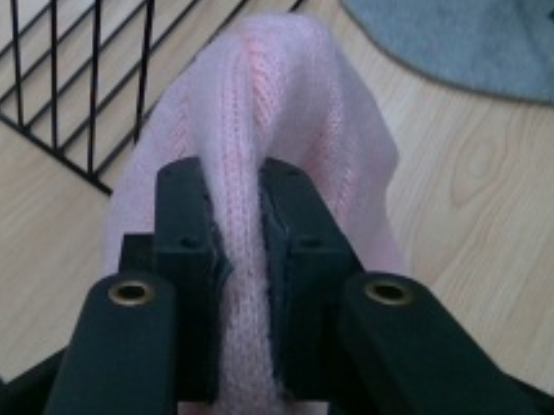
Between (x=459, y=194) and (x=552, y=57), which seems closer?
(x=459, y=194)

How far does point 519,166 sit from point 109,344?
306 millimetres

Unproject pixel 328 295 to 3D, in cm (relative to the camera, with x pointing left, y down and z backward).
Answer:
(-0.7, 1.2, -8.2)

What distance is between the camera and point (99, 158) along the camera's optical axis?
0.331m

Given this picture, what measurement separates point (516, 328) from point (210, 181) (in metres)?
0.238

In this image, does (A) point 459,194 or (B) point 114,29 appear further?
(B) point 114,29

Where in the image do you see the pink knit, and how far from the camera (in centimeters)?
(269,122), 10.9 centimeters

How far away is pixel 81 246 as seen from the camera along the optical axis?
12.06 inches

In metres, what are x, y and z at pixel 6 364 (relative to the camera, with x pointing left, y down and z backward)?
(0.143, 0.084, -0.280)

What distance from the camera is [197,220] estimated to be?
0.085 m

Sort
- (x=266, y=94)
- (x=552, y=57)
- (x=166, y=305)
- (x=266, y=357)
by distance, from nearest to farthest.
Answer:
(x=166, y=305), (x=266, y=357), (x=266, y=94), (x=552, y=57)

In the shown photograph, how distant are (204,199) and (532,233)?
0.259 m

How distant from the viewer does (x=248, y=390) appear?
3.38 inches

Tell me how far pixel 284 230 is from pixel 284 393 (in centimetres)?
2.5

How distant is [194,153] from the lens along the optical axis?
0.113 m

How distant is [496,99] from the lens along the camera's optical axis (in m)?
0.343

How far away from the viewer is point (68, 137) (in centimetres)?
33.7

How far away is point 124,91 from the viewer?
351 millimetres
